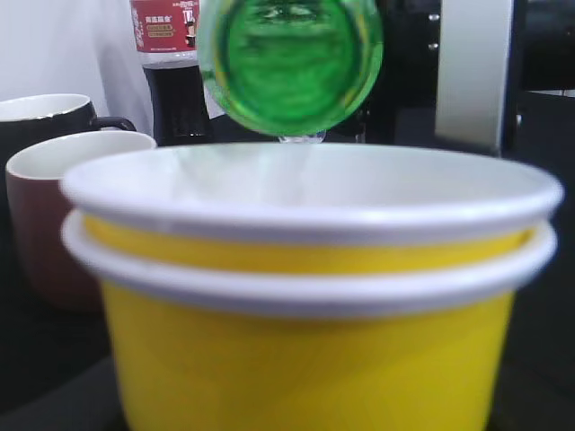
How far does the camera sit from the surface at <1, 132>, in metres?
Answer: 0.310 metres
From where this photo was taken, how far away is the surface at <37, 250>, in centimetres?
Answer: 21.6 centimetres
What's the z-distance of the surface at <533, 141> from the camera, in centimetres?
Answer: 41.7 centimetres
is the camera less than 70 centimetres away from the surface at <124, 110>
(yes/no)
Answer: yes
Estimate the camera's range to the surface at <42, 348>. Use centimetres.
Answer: 20.4 centimetres
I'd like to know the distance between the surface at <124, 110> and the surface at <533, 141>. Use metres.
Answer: 0.404 metres
